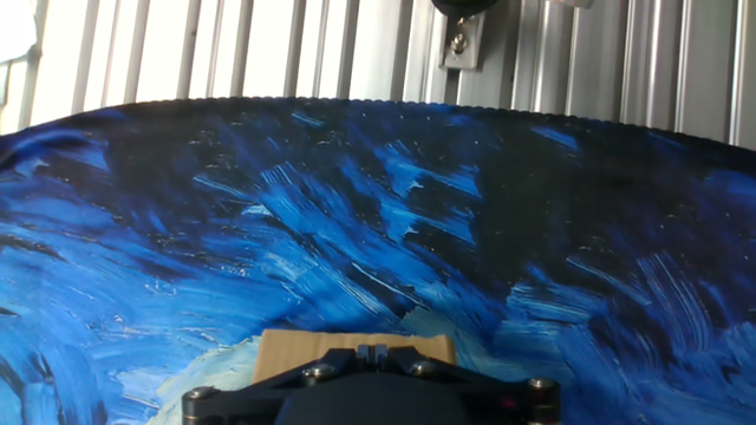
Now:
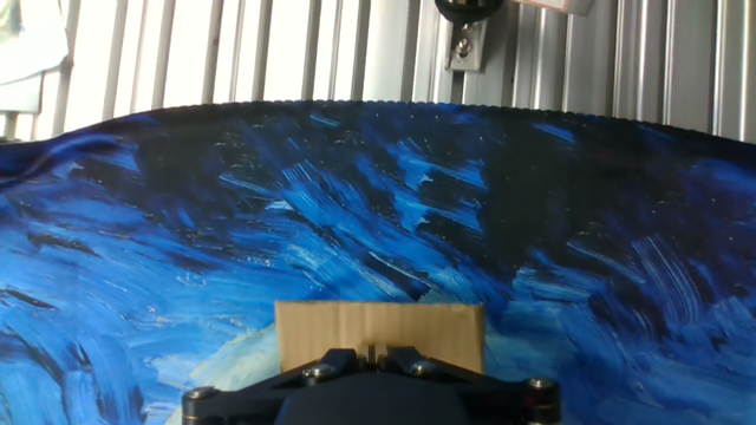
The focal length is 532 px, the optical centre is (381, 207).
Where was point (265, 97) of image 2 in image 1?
[244, 93]
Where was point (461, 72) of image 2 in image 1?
[456, 70]
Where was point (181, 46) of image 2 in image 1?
[156, 37]
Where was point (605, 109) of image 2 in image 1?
[612, 114]
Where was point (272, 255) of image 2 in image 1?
[247, 264]
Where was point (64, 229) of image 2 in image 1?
[28, 230]
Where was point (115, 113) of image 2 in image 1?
[84, 108]
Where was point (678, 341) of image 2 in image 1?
[685, 369]
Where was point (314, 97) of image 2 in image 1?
[297, 94]
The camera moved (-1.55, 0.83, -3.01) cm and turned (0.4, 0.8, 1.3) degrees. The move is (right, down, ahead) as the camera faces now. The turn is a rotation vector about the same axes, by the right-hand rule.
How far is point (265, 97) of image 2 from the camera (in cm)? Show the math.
Same point in image 1: (244, 93)
Lens distortion: small
With the camera's turn undone = (244, 93) rotated by (-0.4, -0.8, -1.3) degrees = (234, 100)
Shift in x = 234 − 265 = -31 px
Pixels from centre = 234 − 381 = -147 px
Depth = (focal length × move right − pixels from centre × move ahead) / shift = (532 × (-1.55) − (-147) × (-3.01)) / (-31) = (-824.6 − 442.47) / (-31) = -1267.07 / (-31) = 40.9 cm
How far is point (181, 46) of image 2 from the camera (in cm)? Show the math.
Same point in image 1: (156, 37)
Lens distortion: small
With the camera's turn undone = (156, 37) rotated by (-0.4, -0.8, -1.3) degrees = (144, 45)
Shift in x = 144 − 181 = -37 px
Pixels from centre = 144 − 381 = -237 px
Depth = (focal length × move right − pixels from centre × move ahead) / shift = (532 × (-1.55) − (-237) × (-3.01)) / (-37) = (-824.6 − 713.37) / (-37) = -1537.97 / (-37) = 41.6 cm
